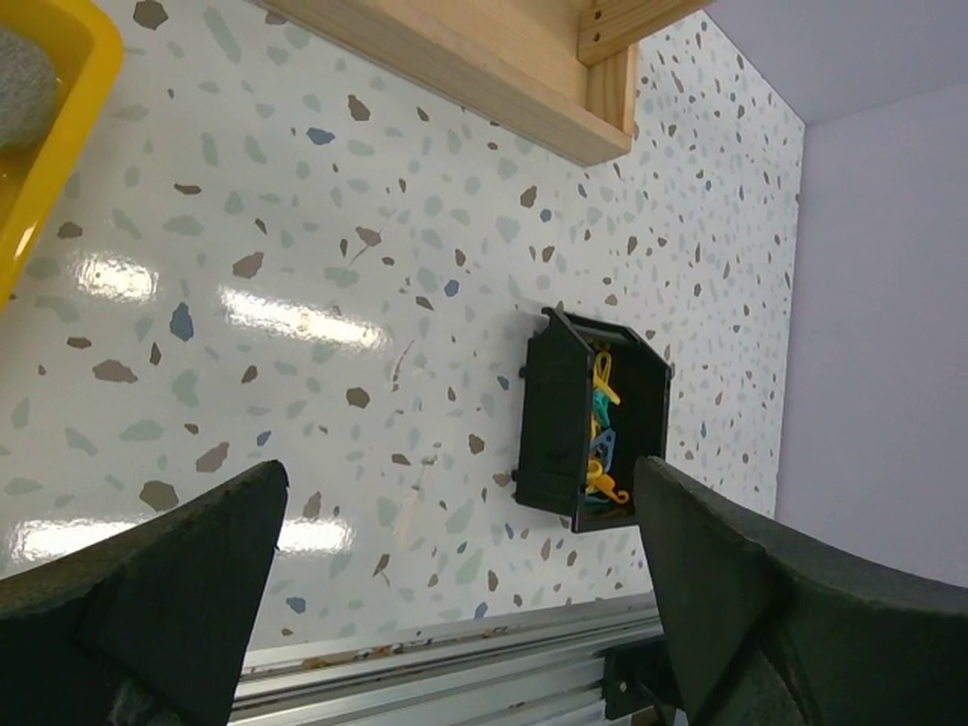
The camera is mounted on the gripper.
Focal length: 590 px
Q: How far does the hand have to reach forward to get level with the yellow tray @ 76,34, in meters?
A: 0.203 m
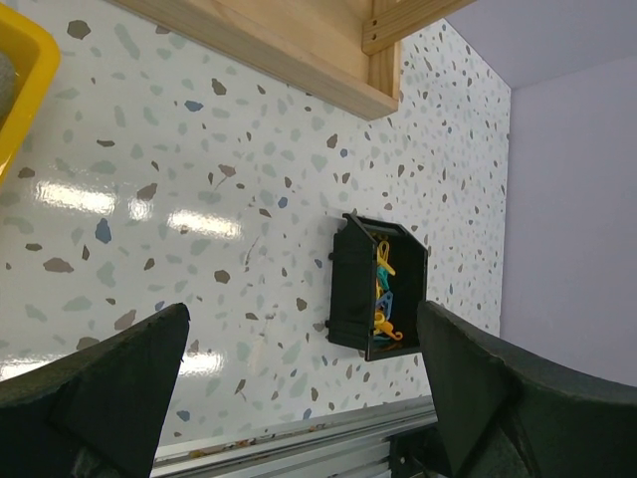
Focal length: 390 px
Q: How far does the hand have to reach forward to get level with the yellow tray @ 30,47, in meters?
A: 0.191 m
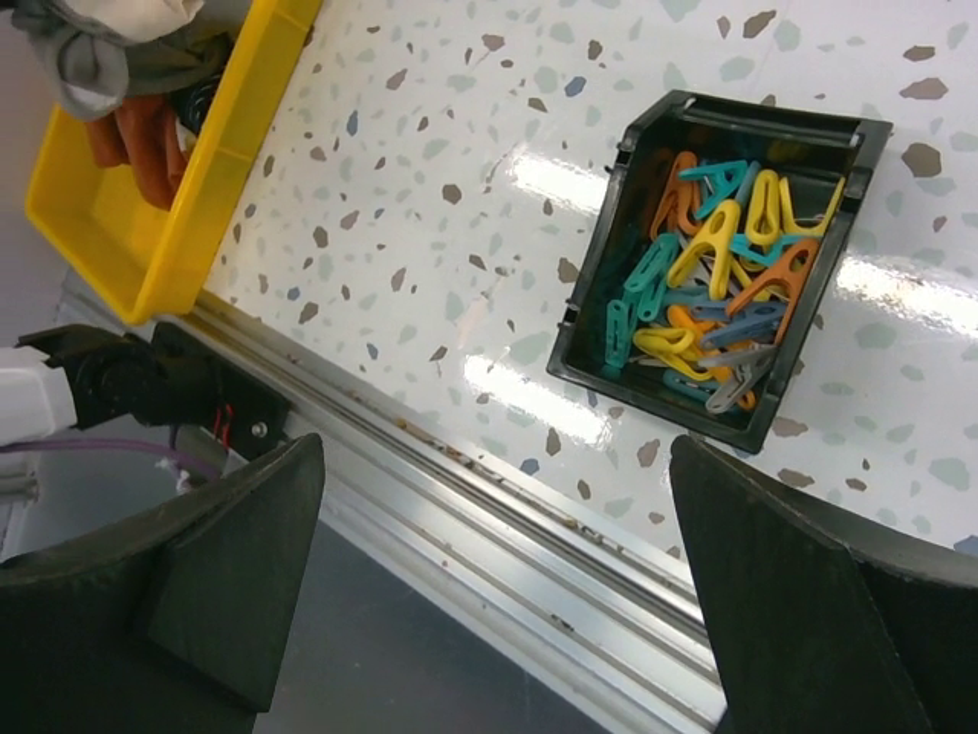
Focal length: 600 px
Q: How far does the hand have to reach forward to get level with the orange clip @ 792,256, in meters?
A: 0.169 m
